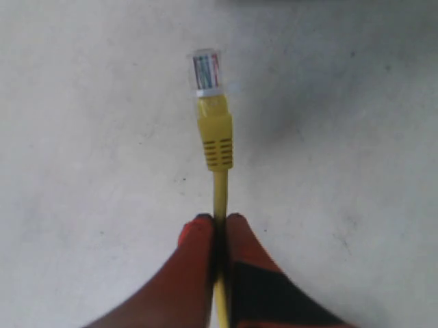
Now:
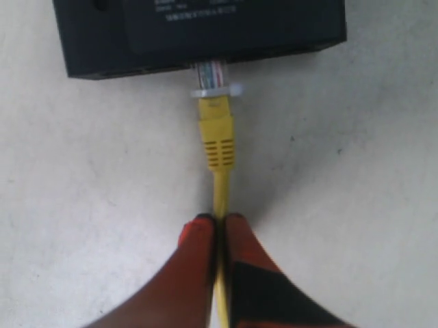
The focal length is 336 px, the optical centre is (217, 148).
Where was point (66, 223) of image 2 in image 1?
[173, 101]
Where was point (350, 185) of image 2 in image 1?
[394, 95]
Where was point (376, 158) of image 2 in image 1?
[415, 76]
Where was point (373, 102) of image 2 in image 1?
[416, 32]
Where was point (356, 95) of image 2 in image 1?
[403, 25]
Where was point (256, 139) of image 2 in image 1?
[326, 51]
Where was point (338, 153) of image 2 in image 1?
[387, 69]
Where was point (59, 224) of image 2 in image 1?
[168, 102]
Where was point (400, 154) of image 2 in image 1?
[433, 75]
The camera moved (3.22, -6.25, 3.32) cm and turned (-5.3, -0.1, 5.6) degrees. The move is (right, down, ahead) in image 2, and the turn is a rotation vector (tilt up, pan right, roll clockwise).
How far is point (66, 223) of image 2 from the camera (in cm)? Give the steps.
Match in image 1: (173, 101)
Lens distortion: small
Corrected for the turn = (173, 101) rotated by (5.3, 0.1, -5.6) degrees = (167, 73)
Shift in y = 73 − 223 = -150 px
Pixels from centre = 73 − 148 = -75 px
Depth = (focal length × move down − pixels from centre × move ahead) / shift = (336 × (-6.25) − (-75) × 3.32) / (-150) = (-2100 − (-249)) / (-150) = -1851 / (-150) = 12.3 cm
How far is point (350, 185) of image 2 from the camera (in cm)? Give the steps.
Match in image 1: (394, 95)
Lens distortion: small
Corrected for the turn = (394, 95) rotated by (5.3, 0.1, -5.6) degrees = (391, 45)
Shift in y = 45 − 185 = -140 px
Pixels from centre = 45 − 148 = -103 px
Depth = (focal length × move down − pixels from centre × move ahead) / shift = (336 × (-6.25) − (-103) × 3.32) / (-140) = (-2100 − (-341.96)) / (-140) = -1758.04 / (-140) = 12.6 cm
